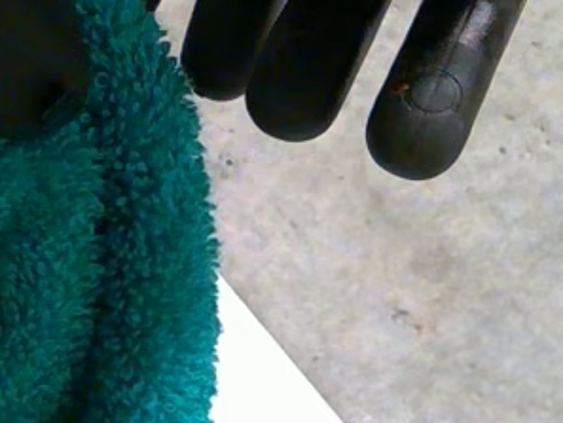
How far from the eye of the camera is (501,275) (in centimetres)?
65.4

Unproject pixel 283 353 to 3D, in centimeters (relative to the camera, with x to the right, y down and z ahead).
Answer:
(0.0, 12.9, 69.9)

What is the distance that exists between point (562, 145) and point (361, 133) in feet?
0.522

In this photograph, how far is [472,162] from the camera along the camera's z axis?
643 millimetres

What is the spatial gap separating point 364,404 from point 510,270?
0.579 feet

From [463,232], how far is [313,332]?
0.161 m

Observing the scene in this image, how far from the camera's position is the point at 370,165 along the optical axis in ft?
2.173

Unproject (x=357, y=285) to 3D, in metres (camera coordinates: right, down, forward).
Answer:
(0.065, 0.065, 0.682)

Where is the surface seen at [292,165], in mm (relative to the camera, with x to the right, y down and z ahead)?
(9, -41, 678)

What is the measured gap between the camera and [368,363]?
69.1 cm

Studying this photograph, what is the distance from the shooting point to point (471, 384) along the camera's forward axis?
2.212 feet

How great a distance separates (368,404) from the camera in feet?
2.289

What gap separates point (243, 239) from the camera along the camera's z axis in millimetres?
699

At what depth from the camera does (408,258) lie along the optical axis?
0.668 meters

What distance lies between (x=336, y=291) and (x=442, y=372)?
11.2cm

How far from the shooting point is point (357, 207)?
2.200 ft
